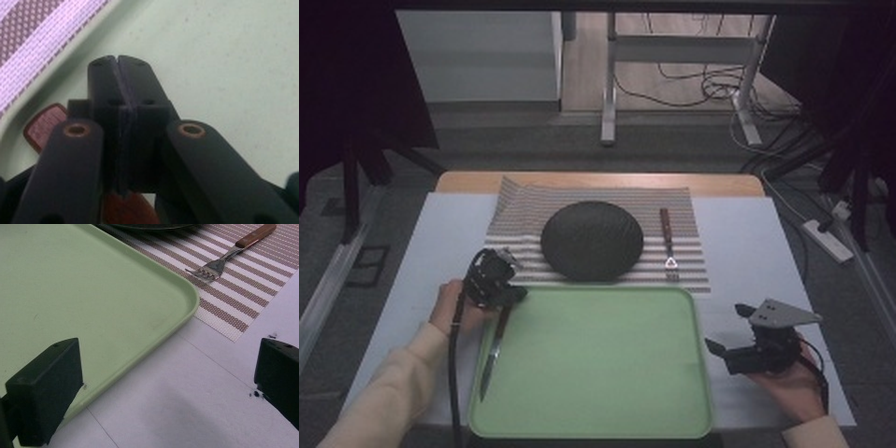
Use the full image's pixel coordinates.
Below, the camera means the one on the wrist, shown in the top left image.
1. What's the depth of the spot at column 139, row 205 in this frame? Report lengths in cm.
That's 9.2 cm.
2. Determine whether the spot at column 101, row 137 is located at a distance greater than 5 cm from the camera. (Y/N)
Y
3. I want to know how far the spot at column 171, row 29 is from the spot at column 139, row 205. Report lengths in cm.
I get 6.3 cm.
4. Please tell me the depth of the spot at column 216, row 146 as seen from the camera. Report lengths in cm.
Somewhere near 7.6 cm.
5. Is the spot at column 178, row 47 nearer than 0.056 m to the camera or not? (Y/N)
N
